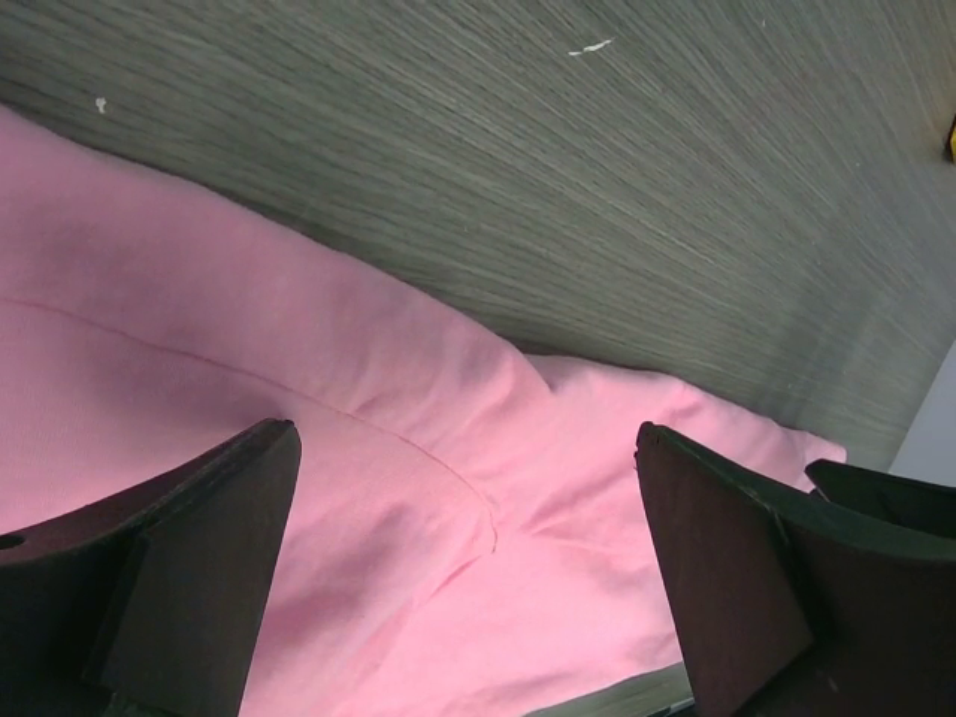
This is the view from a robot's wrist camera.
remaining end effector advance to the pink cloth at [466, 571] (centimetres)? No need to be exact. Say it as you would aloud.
one centimetre

